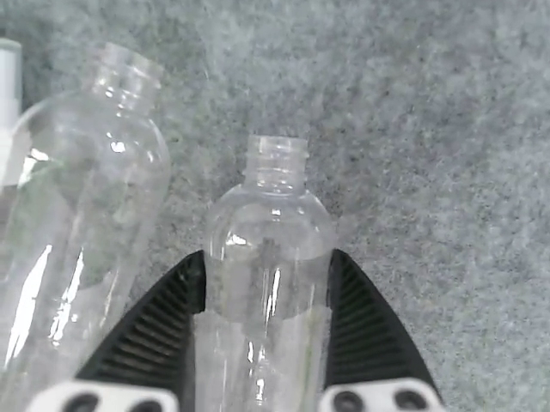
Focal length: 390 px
### Find the distance between the surface at (112, 358) and the camera.
8.4 cm

### Tell me how far into the scene the surface at (105, 367) sits, measured from the camera.
8.1 cm

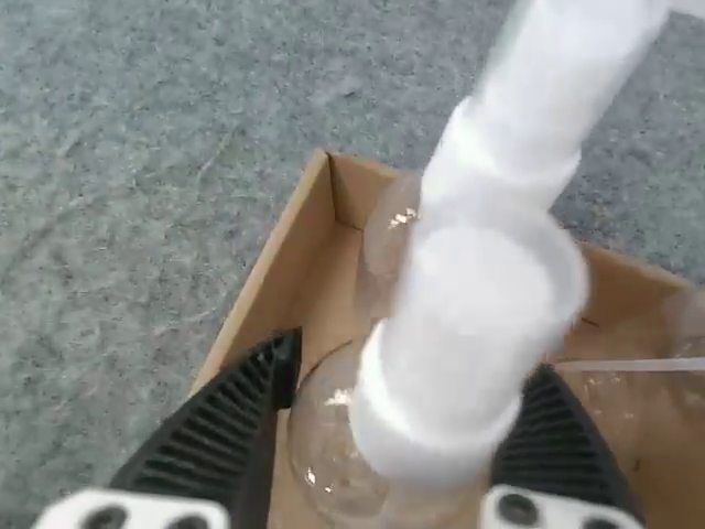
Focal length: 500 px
### Find the distance between the surface at (118, 323) and the camera.
25.2 cm

### Tell me how far into the scene the surface at (241, 247) sits, measured from the camera.
27.2 cm

